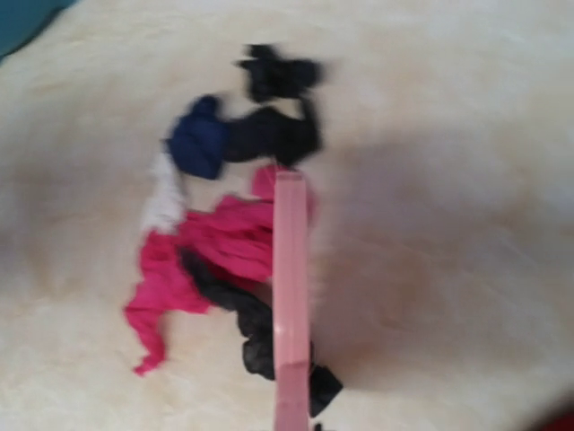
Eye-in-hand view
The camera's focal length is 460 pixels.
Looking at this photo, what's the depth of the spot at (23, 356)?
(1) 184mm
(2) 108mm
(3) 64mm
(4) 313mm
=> 4
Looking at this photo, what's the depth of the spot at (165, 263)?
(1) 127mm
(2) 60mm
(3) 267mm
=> 3
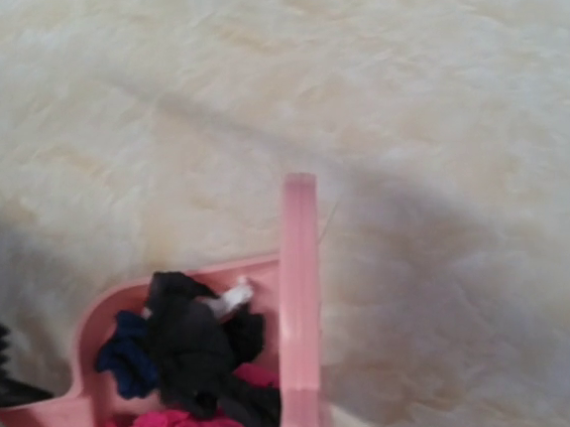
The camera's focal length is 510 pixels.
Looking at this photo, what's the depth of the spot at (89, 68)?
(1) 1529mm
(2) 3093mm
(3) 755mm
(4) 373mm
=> 4
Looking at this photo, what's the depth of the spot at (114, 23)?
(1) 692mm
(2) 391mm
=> 2
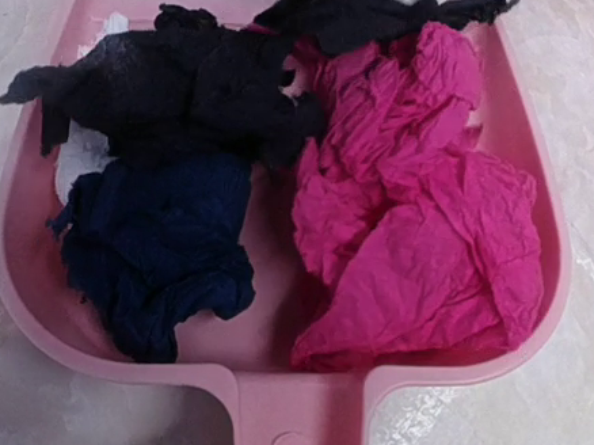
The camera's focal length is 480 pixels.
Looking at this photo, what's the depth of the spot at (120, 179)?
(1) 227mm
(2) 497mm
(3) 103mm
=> 3
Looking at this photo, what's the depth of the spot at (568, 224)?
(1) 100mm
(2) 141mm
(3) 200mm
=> 2
